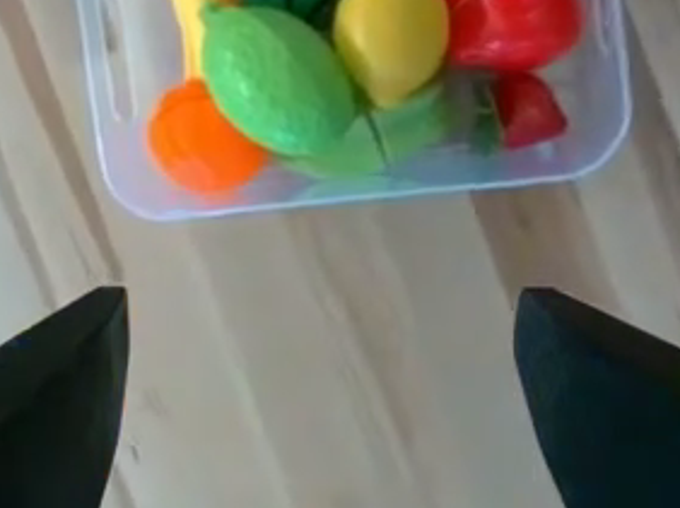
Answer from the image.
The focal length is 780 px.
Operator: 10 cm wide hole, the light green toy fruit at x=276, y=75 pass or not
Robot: yep
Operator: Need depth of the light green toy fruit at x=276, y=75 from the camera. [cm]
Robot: I'd say 30.1 cm.
